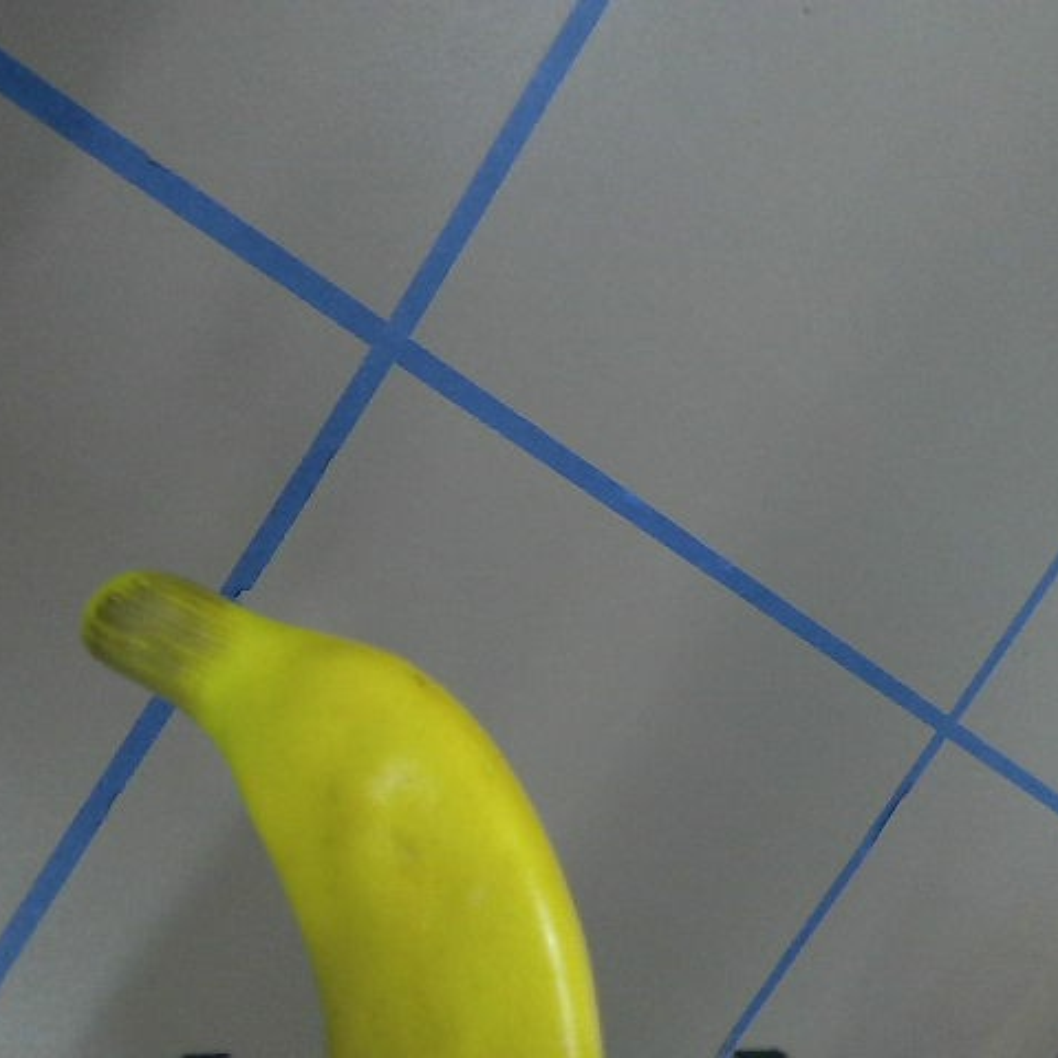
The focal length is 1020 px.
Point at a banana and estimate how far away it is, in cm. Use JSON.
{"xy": [395, 821], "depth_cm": 14.5}
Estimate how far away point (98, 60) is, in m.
0.290
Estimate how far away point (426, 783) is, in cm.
14.7
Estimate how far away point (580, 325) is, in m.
0.378
